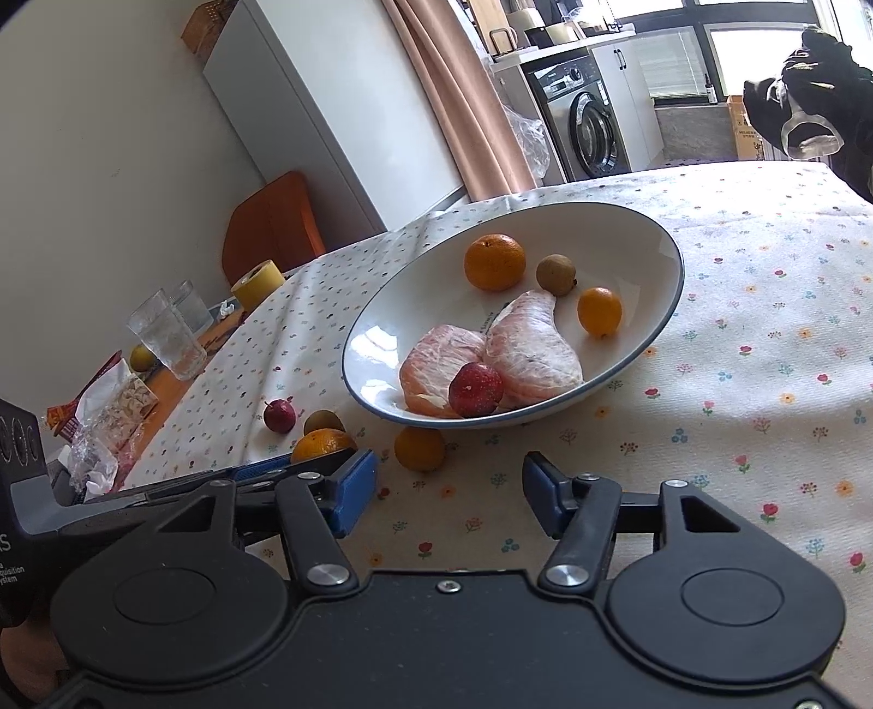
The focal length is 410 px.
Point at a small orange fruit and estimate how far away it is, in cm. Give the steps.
Position in the image: (495, 264)
Edges: (464, 262), (525, 262)
Apparent size = 525 − 464 = 61 px
True size ≈ 4.2 cm
Distance from the camera = focal length × true size / apparent size = 410 × 4.2 / 61 = 28.2 cm
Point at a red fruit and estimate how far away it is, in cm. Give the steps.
Position in the image: (477, 387)
Edges: (448, 390), (503, 390)
Apparent size = 503 − 448 = 55 px
True size ≈ 2.4 cm
Distance from the camera = focal length × true size / apparent size = 410 × 2.4 / 55 = 17.9 cm
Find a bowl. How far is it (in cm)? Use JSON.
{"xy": [616, 247], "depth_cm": 23.1}
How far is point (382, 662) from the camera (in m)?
0.039
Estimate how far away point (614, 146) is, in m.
1.636
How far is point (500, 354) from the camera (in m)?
0.193
